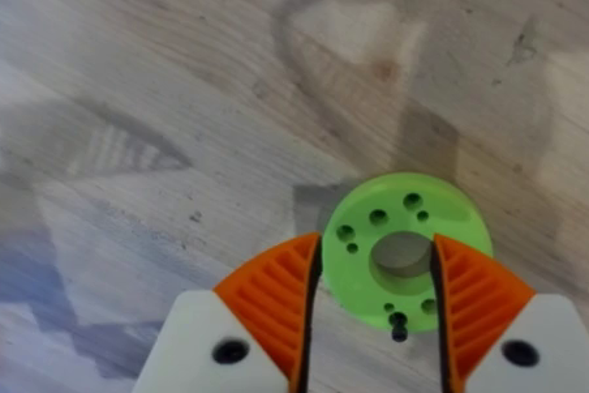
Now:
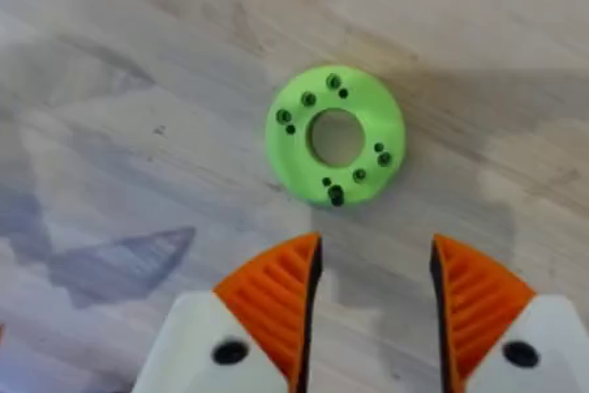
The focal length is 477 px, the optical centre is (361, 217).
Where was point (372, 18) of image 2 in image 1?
[469, 117]
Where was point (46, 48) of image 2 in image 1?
[62, 113]
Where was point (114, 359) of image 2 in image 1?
out of view
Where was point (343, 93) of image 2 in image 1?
[422, 215]
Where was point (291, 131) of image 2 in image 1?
[352, 249]
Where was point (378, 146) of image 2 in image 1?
hidden
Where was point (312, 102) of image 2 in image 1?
[382, 220]
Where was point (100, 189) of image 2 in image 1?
[128, 270]
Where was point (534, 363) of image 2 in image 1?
on the gripper
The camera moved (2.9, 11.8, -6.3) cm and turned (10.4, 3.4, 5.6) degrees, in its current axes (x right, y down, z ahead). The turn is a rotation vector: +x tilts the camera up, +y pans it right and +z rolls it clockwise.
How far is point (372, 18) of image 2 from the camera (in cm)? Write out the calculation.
Same point in image 1: (469, 117)
Lens distortion: small
With the camera's turn undone = (469, 117) rotated by (-10.4, -3.4, -5.6) degrees = (432, 197)
Disparity in y = 197 - 18 = 179 px
Pixels from centre = 197 - 217 = -20 px
Depth = (focal length · move down - pixels from centre · move ahead) / disparity = (477 · 11.8 - (-20) · (-6.3)) / 179 = (5628.6 - 126) / 179 = 5502.6 / 179 = 30.7 cm
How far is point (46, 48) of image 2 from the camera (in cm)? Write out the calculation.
Same point in image 1: (62, 113)
Lens distortion: small
With the camera's turn undone = (62, 113) rotated by (-10.4, -3.4, -5.6) degrees = (22, 230)
Disparity in y = 230 - 48 = 182 px
Pixels from centre = 230 - 217 = 13 px
Depth = (focal length · move down - pixels from centre · move ahead) / disparity = (477 · 11.8 - 13 · (-6.3)) / 182 = (5628.6 - (-81.9)) / 182 = 5710.5 / 182 = 31.4 cm
